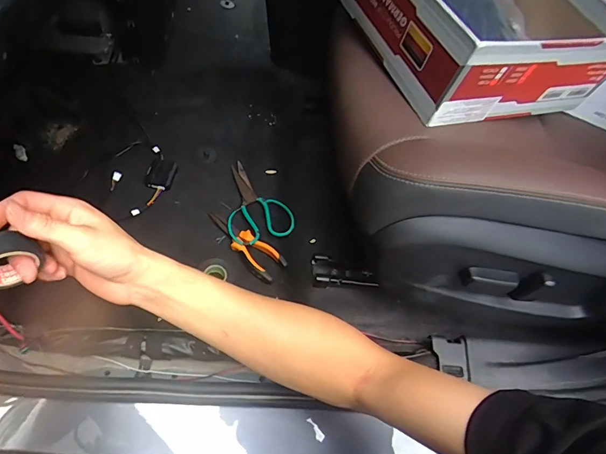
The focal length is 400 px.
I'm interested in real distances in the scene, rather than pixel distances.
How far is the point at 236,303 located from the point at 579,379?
464 mm

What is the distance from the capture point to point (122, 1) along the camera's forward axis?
2.283 ft

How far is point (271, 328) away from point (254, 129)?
608 millimetres

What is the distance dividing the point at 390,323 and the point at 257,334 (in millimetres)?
321

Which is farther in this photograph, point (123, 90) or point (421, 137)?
point (123, 90)

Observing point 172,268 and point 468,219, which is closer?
point 172,268

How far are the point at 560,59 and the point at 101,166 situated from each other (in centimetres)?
74.5

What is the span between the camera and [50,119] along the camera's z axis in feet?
2.605

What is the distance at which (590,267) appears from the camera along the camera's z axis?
1.634 feet

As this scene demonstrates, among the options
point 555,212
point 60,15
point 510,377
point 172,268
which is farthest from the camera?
point 60,15

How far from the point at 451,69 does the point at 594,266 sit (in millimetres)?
288

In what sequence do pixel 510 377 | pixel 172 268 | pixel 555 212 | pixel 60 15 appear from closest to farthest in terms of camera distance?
1. pixel 172 268
2. pixel 555 212
3. pixel 510 377
4. pixel 60 15

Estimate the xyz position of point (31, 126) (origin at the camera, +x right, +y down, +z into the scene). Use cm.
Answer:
(-56.4, -20.7, 78.3)

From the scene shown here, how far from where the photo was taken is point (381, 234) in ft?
1.516

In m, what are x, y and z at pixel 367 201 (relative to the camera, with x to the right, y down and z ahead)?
(0.071, -0.029, 0.465)

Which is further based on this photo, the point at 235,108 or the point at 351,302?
the point at 235,108

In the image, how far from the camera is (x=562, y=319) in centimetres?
57.7

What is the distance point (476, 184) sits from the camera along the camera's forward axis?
40.8 centimetres

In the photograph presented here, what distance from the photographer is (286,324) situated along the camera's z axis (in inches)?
14.98

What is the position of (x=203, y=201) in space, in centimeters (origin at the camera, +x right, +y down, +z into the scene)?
(-19.3, -4.8, 76.0)

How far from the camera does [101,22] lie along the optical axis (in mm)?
764

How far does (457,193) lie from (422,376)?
0.578 ft

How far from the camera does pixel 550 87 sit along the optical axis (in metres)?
0.492
